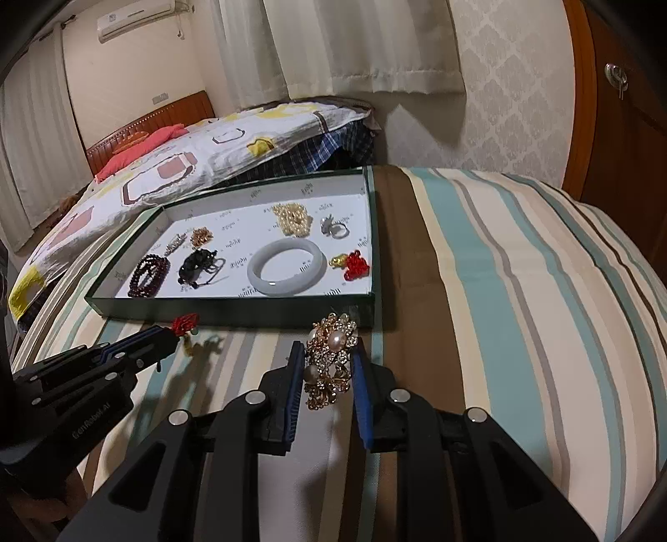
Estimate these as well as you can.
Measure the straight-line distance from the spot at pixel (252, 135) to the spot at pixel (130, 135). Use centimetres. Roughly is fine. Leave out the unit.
185
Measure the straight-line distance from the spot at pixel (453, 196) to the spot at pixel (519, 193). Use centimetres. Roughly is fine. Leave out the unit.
12
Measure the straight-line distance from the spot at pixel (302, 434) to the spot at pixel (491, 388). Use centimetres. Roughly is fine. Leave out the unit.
12
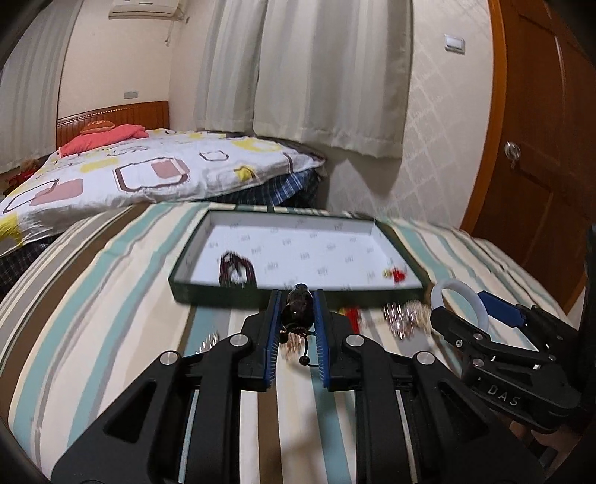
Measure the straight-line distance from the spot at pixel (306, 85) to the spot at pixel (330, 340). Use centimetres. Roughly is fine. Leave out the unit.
109
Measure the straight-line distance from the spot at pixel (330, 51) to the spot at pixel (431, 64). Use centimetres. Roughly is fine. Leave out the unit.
46
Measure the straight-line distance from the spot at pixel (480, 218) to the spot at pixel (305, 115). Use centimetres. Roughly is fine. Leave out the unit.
89
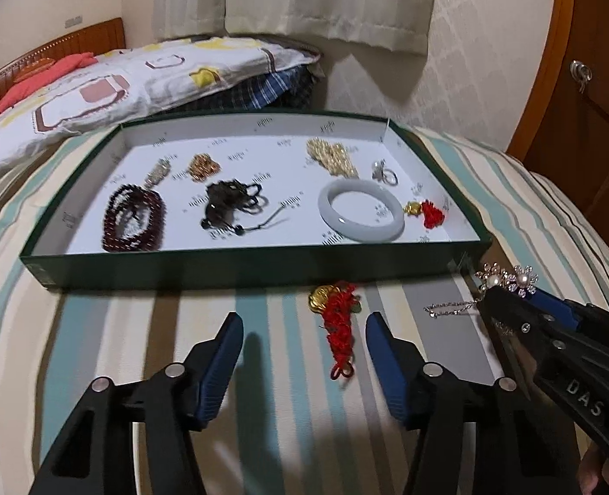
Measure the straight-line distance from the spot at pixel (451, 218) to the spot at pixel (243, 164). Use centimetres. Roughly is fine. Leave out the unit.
19
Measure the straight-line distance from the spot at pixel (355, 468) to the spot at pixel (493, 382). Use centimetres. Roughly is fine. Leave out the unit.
10
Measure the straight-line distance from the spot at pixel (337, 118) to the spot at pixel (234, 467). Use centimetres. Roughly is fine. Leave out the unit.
33
